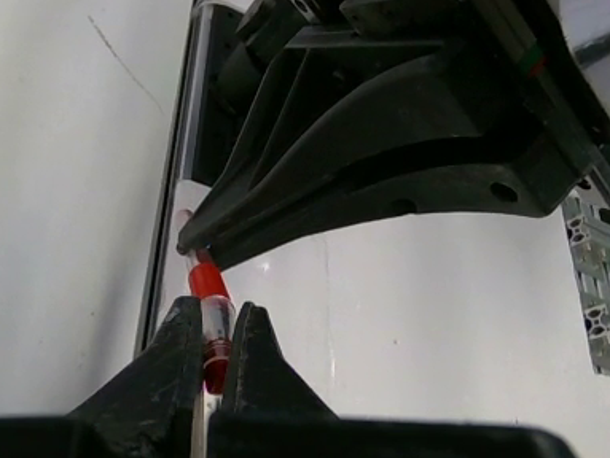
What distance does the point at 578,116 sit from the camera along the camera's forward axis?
0.512ft

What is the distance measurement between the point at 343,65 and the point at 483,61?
5.7 centimetres

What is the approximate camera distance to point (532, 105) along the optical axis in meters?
0.144

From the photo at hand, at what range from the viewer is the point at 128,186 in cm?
45.6

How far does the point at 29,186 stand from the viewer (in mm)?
409

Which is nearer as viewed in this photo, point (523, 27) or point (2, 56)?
point (523, 27)

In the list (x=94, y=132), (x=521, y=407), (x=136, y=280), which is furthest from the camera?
(x=521, y=407)

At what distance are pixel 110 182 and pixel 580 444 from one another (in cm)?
52.6

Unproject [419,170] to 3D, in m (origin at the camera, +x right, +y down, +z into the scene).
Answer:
(0.030, -0.015, 0.168)

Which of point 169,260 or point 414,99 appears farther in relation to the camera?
point 169,260

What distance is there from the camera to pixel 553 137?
148mm

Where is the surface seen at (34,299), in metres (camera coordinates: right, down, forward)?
(-0.171, 0.045, 0.380)

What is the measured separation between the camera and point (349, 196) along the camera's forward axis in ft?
0.605

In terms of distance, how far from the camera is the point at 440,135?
0.500ft

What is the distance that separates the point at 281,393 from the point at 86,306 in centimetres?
34.1

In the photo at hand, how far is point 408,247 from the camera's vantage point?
0.615 metres

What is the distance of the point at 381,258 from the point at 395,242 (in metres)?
0.030

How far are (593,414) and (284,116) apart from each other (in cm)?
61.4

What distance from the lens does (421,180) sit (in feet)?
0.560

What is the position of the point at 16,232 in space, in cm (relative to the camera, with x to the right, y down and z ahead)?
(-18.7, 0.2, 39.1)

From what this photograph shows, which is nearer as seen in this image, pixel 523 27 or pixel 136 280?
pixel 523 27

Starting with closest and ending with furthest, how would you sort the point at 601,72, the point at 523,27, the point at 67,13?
the point at 601,72
the point at 523,27
the point at 67,13

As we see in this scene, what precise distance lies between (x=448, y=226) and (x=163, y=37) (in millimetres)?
340
